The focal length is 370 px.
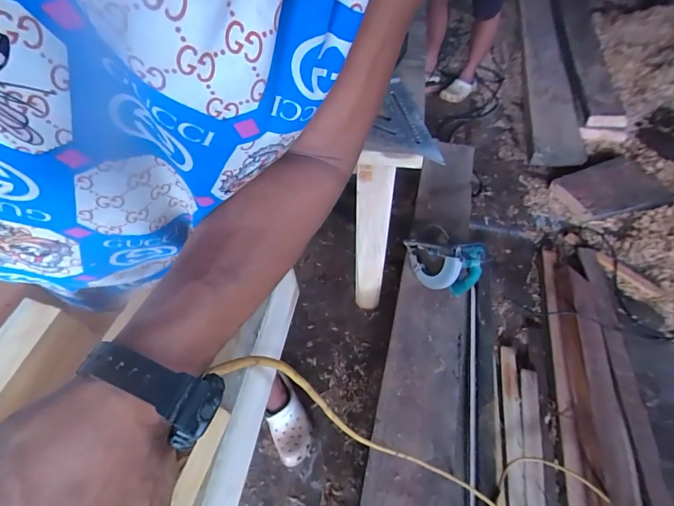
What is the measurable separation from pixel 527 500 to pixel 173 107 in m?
1.26

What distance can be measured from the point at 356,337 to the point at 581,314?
0.75m

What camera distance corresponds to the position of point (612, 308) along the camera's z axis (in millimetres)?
1410

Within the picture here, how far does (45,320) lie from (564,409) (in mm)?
1321

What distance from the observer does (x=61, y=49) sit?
6.60 inches

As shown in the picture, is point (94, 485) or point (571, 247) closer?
point (94, 485)

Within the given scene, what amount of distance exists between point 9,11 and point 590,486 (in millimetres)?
1336

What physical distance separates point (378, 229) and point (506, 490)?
2.625ft

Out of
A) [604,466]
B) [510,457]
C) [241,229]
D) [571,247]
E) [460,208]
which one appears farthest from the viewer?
[571,247]

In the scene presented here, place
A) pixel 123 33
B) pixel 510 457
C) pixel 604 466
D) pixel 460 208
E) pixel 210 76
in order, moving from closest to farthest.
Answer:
pixel 123 33 < pixel 210 76 < pixel 604 466 < pixel 510 457 < pixel 460 208

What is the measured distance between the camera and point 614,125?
6.639ft

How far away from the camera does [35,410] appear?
7.18 inches

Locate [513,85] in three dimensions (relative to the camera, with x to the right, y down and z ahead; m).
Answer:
(1.107, -1.050, 2.344)

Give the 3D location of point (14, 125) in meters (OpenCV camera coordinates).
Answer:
(-0.161, -0.064, 0.186)

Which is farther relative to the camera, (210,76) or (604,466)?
(604,466)

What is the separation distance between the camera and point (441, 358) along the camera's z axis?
1077mm

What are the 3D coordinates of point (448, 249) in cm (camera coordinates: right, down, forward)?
(32.2, -1.1, 107.8)

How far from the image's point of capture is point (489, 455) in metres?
1.07

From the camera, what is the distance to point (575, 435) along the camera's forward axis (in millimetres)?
1049

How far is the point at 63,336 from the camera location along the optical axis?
36.7 centimetres

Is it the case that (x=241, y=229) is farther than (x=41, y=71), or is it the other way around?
(x=241, y=229)

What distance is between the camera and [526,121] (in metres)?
2.12

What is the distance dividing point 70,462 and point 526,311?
1474 millimetres
